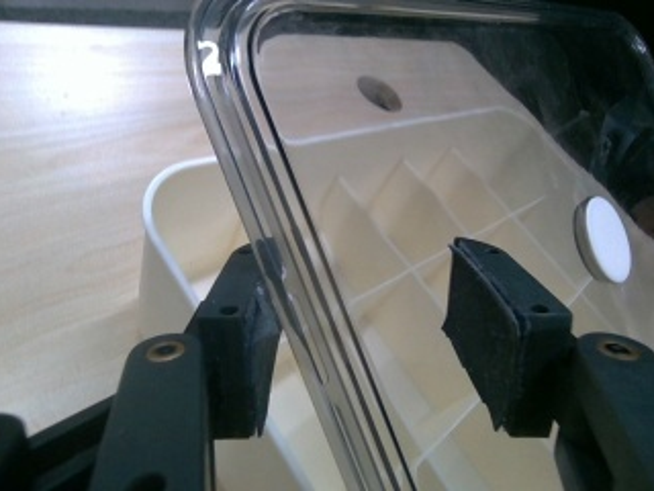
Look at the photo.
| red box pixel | Can't see any red box. |
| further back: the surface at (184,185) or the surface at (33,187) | The surface at (33,187). |
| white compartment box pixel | (170,219) |
